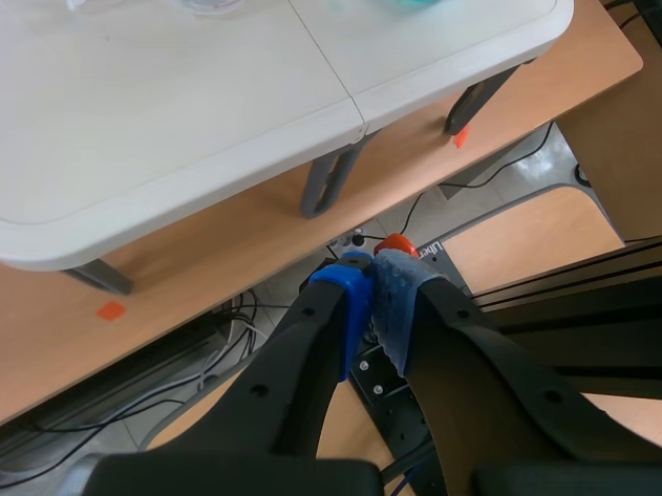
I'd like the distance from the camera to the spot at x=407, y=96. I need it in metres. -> About 0.328 metres from the camera.
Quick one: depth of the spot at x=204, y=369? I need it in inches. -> Looks like 44.3 inches.
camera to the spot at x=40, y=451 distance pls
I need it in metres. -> Roughly 1.023 metres from the viewpoint.
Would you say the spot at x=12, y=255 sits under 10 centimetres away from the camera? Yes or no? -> no
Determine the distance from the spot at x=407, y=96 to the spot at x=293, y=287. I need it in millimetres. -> Around 853 millimetres.
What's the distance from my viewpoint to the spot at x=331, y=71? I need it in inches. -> Approximately 12.6 inches.
